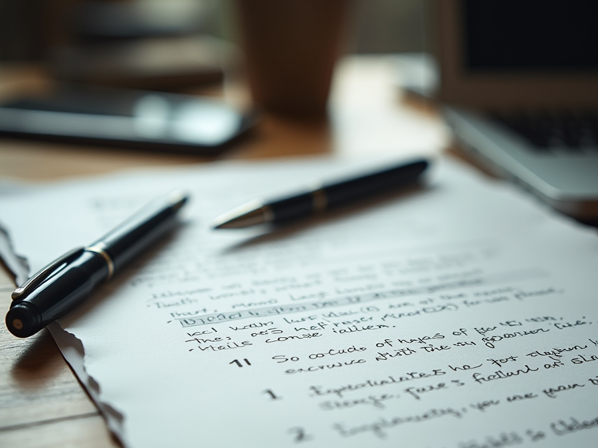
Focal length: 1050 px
Is distance camera to the black pen near x=321, y=197 smaller than 40 centimetres? Return a boolean.
Answer:
false
How far into the scene is the silver pen tip, counting from the camera? I need it in centimeters. No need to be exact. Number only.
Answer:
55
What distance is the point at x=548, y=18 from the camera at? I need it in centimeters. No need to be exact. Number only.
Answer:
77
Can you tell how far the point at x=82, y=257 is from the camera? I need it in centimeters. No need to be exact. Number only.
Answer:
49
In this picture, how far from the camera is the pen clip? I need it in centimeters. No need to be exact. Number only.
Answer:
47
Is the point at x=155, y=238 or is the point at x=274, y=349 the farther one from the camera?
Answer:
point at x=155, y=238
